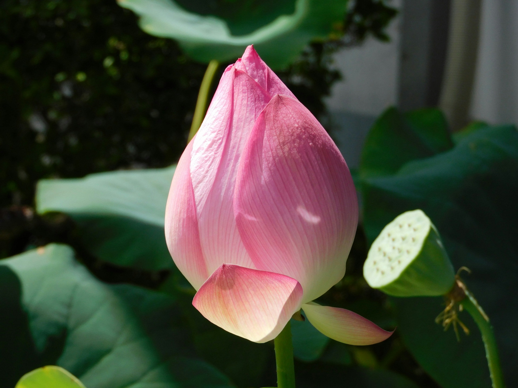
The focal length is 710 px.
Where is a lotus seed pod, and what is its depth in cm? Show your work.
Position in the image: (410, 259)
Edges: (377, 236), (450, 288)
Size in the image = √((450 − 377)² + (288 − 236)²) = 90 px
Actual size ≈ 5.3 cm
Depth = focal length × actual size / size in the image = 710 × 5.3 / 90 = 41.8 cm
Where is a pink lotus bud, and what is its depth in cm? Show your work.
Position in the image: (262, 211)
Edges: (238, 60), (281, 329)
Size in the image = √((281 − 238)² + (329 − 60)²) = 272 px
Actual size ≈ 13.8 cm
Depth = focal length × actual size / size in the image = 710 × 13.8 / 272 = 36.0 cm
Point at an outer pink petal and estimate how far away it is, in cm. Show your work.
Position in the image: (223, 166)
Edges: (209, 273), (234, 68)
Size in the image = √((234 − 209)² + (273 − 68)²) = 207 px
Actual size ≈ 10.7 cm
Depth = focal length × actual size / size in the image = 710 × 10.7 / 207 = 36.7 cm
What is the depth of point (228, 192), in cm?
36.6
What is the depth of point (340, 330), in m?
0.368
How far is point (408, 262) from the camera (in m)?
0.414
